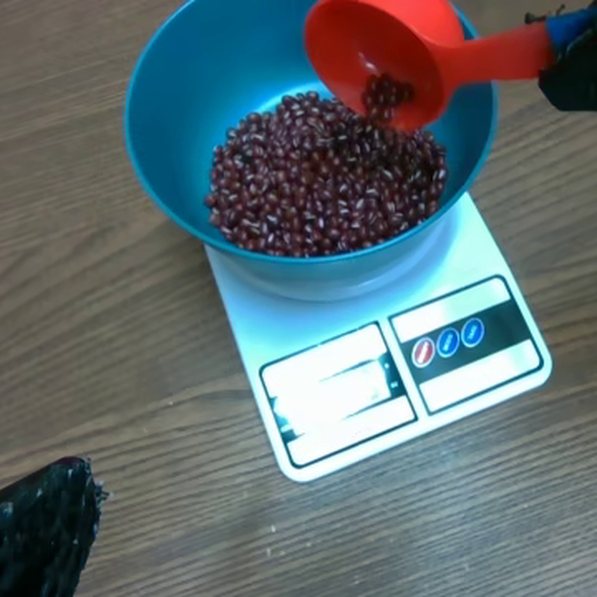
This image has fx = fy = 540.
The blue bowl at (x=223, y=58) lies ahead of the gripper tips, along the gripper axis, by 9.6 in.
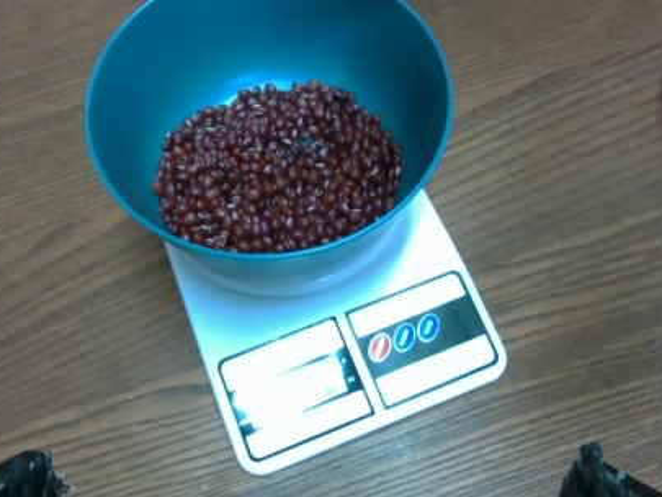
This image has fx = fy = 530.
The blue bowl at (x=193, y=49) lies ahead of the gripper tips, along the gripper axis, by 9.8 in.
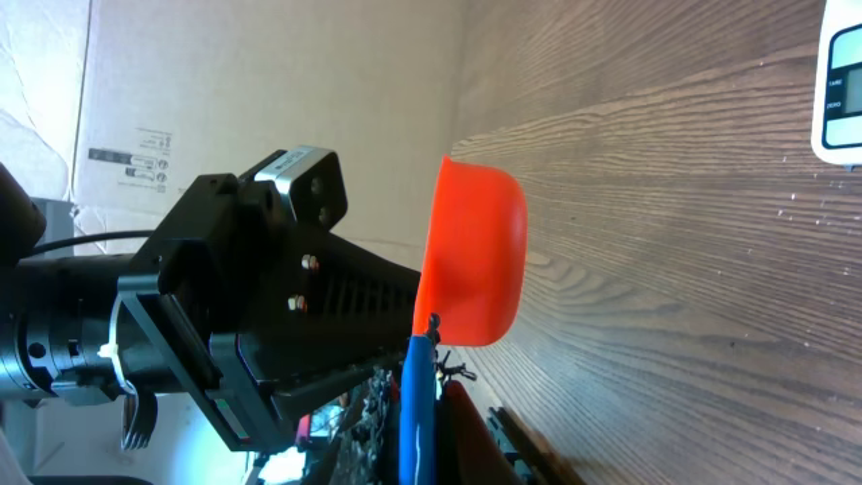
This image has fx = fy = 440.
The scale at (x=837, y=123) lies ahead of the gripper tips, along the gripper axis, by 5.7 in.
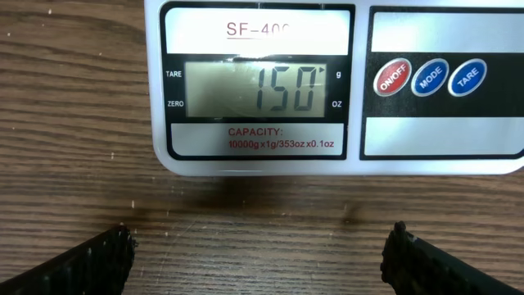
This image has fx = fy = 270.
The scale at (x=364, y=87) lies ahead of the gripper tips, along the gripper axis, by 1.1 in.
